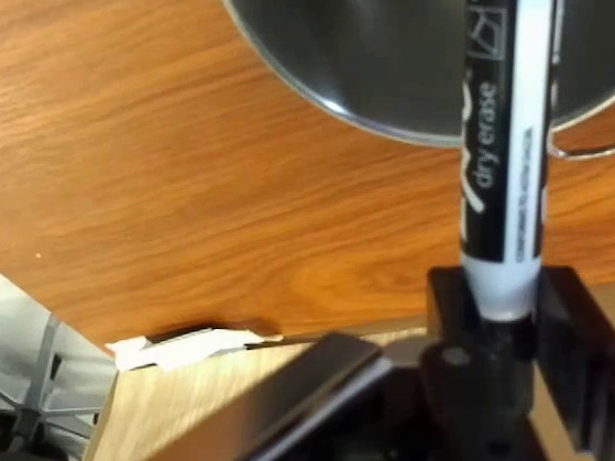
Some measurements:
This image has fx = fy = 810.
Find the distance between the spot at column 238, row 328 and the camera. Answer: ~41.4 cm
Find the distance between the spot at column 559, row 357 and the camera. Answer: ~14.2 cm
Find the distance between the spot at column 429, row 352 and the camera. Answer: ~13.0 cm
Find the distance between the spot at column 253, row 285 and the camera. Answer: ~38.2 cm
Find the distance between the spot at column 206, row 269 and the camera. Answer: ~37.8 cm
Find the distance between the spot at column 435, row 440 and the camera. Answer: ~11.3 cm
